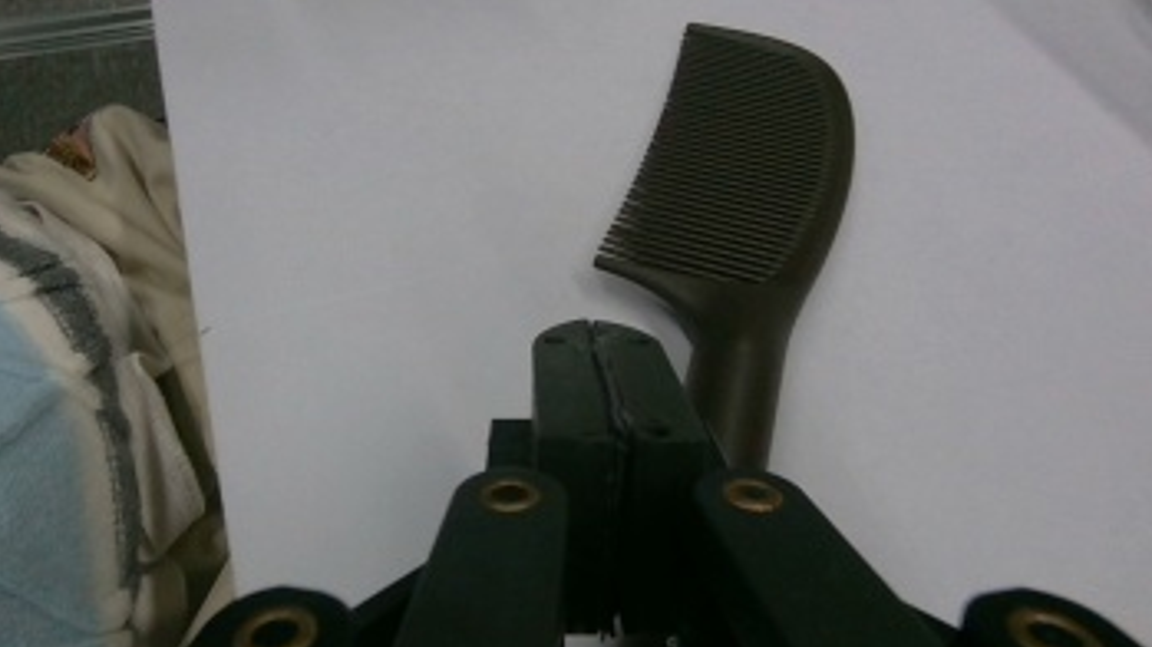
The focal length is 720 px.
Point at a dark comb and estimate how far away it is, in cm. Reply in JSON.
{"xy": [717, 239], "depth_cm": 16.8}
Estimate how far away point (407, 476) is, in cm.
14.2
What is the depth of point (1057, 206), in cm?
19.2
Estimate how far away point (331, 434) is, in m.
0.146
